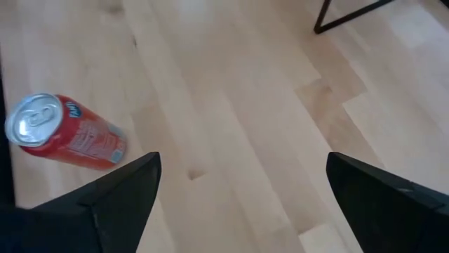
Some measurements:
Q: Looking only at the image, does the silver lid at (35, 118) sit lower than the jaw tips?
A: No.
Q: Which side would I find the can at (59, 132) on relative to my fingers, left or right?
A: Left.
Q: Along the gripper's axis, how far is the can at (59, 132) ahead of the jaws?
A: ~10.3 cm.
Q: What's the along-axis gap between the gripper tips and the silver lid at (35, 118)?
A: ~10.8 cm.
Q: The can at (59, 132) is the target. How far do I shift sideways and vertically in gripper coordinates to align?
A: Left by 16.7 cm / down by 2.4 cm.
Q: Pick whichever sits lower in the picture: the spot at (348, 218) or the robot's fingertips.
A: The spot at (348, 218).
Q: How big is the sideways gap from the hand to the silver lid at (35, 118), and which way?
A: Left by 19.1 cm.
